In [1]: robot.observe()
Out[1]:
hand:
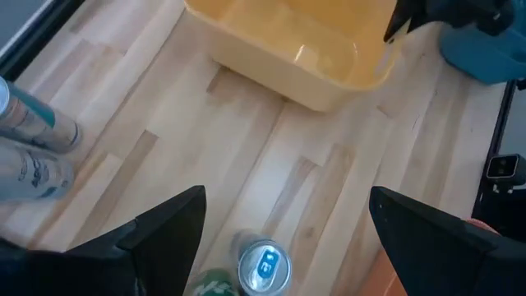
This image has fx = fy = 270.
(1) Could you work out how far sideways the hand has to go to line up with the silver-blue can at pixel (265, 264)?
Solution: Left: 1.1 cm.
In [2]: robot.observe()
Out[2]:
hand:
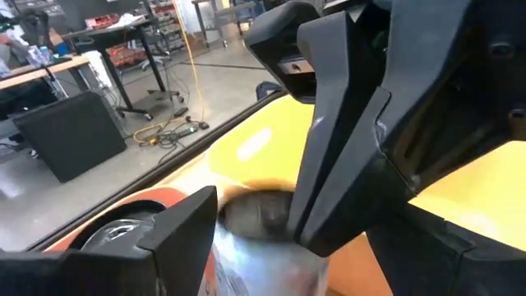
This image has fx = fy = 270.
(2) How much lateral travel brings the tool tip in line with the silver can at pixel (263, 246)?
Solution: Left: 1.1 cm.
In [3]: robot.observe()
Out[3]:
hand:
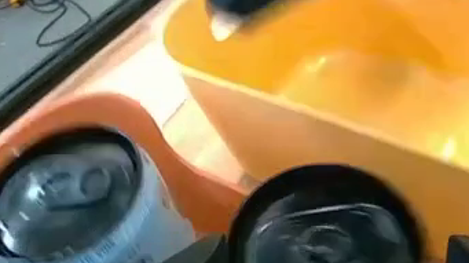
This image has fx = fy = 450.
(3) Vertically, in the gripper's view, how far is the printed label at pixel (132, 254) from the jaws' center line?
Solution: Down: 1.7 cm.
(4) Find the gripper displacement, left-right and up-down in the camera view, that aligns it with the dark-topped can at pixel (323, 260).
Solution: Left: 0.3 cm, down: 0.6 cm.
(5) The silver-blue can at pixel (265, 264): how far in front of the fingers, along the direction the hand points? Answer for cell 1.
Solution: About 12.1 cm.
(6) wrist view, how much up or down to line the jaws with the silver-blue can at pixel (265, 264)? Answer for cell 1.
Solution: Down: 14.9 cm.
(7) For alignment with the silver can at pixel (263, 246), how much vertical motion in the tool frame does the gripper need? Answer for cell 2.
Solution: Down: 1.2 cm.
